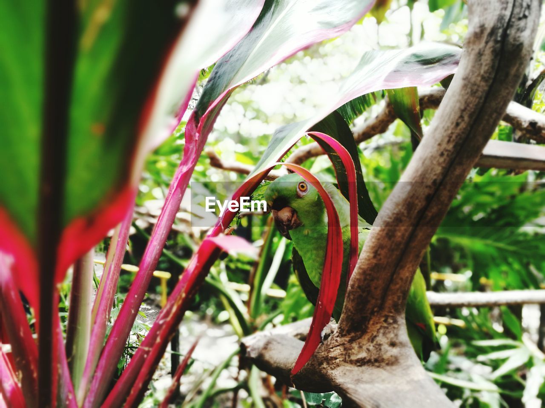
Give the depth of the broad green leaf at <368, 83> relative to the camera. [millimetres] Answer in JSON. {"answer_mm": 414}
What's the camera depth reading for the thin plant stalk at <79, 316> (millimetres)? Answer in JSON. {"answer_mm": 357}
